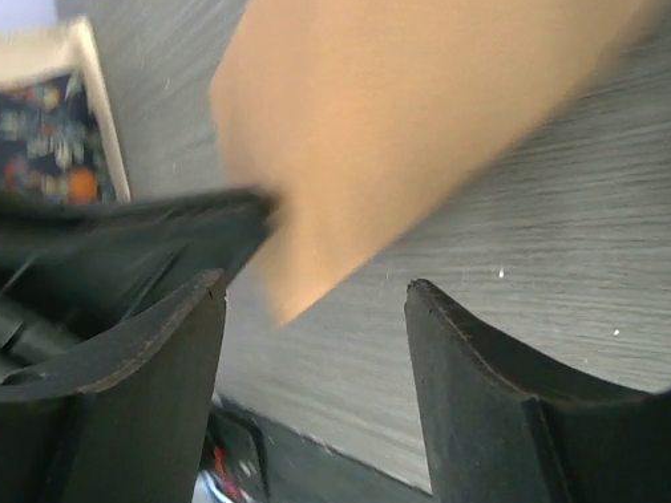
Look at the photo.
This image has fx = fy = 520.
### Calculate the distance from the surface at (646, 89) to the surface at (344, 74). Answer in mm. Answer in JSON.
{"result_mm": 98}

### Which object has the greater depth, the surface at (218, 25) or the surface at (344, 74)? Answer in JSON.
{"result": "surface at (218, 25)"}

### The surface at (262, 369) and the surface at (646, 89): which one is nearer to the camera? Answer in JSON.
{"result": "surface at (646, 89)"}

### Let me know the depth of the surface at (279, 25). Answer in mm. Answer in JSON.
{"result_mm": 205}

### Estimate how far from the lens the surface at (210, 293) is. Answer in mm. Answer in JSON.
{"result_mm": 131}

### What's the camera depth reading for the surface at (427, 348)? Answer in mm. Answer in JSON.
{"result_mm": 122}

